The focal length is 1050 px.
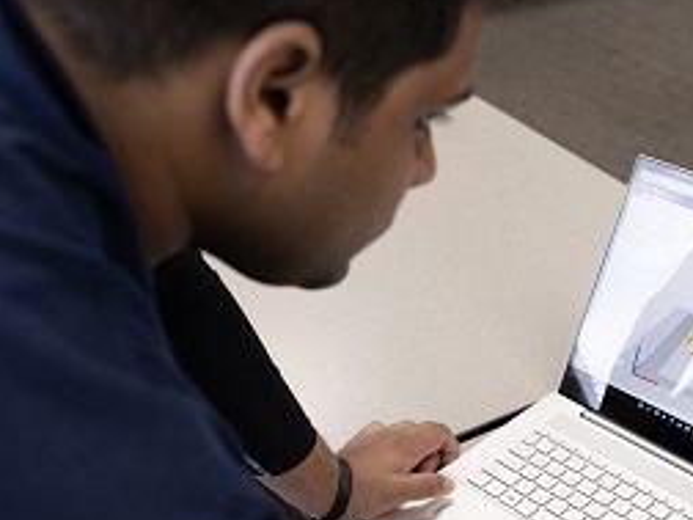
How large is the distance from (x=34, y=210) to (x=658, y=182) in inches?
22.8

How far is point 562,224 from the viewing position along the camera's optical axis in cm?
131

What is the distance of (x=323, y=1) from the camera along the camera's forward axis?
0.56 m

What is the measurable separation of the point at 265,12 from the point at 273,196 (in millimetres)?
115

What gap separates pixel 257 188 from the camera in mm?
622

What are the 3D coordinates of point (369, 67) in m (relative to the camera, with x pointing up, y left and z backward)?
(0.10, -0.01, -0.59)

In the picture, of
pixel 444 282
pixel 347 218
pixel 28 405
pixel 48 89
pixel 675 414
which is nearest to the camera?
pixel 28 405

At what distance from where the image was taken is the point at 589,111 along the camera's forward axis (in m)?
3.14

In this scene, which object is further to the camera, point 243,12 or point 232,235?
point 232,235

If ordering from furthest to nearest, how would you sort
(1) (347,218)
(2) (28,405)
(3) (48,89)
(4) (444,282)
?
(4) (444,282) → (1) (347,218) → (3) (48,89) → (2) (28,405)

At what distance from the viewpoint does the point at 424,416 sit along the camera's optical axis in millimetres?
1010

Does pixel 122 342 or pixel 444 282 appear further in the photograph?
pixel 444 282

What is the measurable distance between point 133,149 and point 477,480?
0.45 meters

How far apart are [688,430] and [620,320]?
0.38 feet

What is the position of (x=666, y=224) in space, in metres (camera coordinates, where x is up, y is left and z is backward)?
(0.03, -0.28, -0.89)

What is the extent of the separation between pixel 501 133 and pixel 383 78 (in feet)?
3.18

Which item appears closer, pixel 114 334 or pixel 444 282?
pixel 114 334

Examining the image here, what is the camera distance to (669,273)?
2.91 ft

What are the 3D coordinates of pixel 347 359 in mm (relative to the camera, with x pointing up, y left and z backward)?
(-104, -2, -1100)

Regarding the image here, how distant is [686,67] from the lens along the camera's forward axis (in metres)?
3.37

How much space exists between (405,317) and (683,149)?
1.98 meters

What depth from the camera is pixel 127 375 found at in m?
0.48

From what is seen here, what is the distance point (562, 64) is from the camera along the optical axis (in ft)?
11.3
